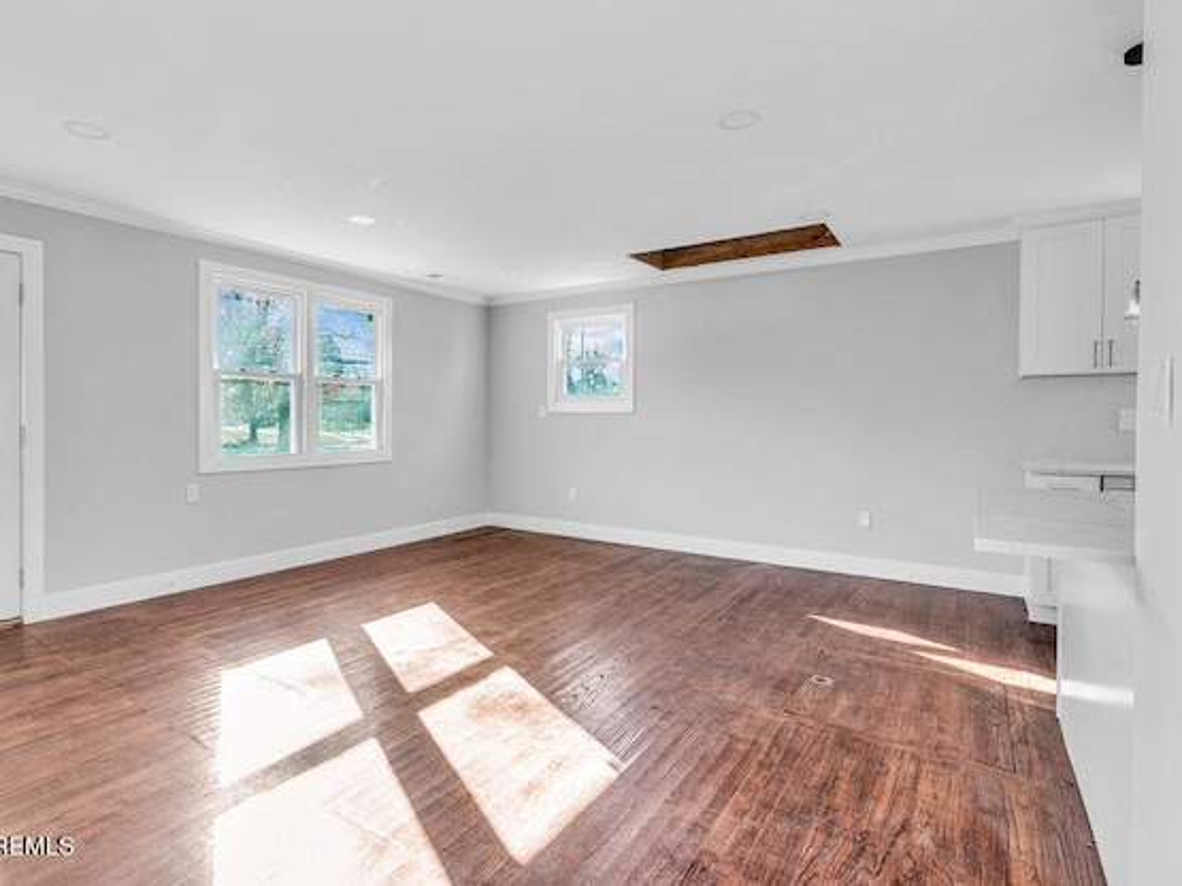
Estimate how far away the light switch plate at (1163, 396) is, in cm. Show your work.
Endpoints: (1164, 356), (1161, 427)
Physical span ≈ 12.8 cm
Span in the image = sqrt((1164 - 1161)^2 + (427 - 356)^2) = 71 px
Focal length ≈ 620 px
Depth = focal length * physical span / span in the image = 620 * 12.8 / 71 = 111.8 cm
